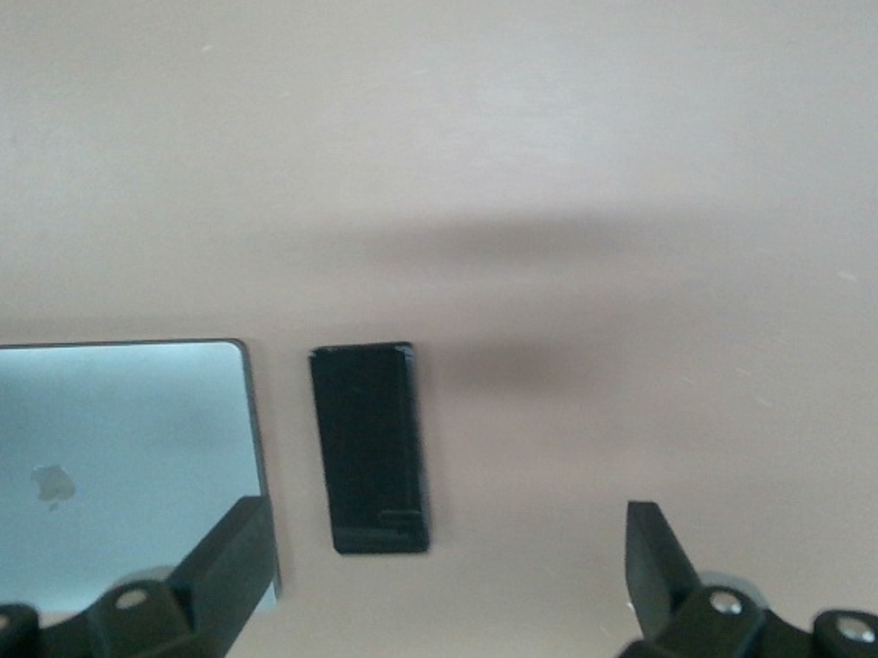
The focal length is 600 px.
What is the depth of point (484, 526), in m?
0.441
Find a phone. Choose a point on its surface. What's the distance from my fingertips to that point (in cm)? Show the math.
Where the fingertips would meet: at (456, 514), depth: about 16.4 cm
Phone: at (362, 382), depth: about 41.5 cm
Forward = object depth - fingertip depth = 41.5 - 16.4 = 25.1 cm
Right of the fingertips: about -8.1 cm
Down from the fingertips: about 0.0 cm
Straight-line distance = sqrt(forward^2 + right^2 + down^2) = sqrt(25.1^2 + (-8.1)^2 + 0.0^2) = 26.4 cm
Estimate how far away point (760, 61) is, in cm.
36.9
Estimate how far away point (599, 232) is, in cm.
39.5
